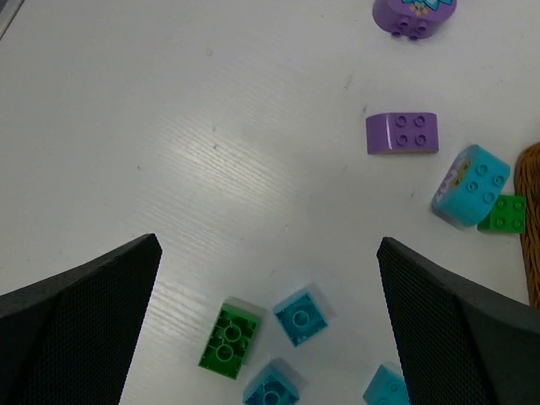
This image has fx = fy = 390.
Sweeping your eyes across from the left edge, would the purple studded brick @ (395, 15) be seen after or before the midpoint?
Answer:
after
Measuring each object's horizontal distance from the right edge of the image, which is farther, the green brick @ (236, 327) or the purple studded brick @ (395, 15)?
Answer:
the green brick
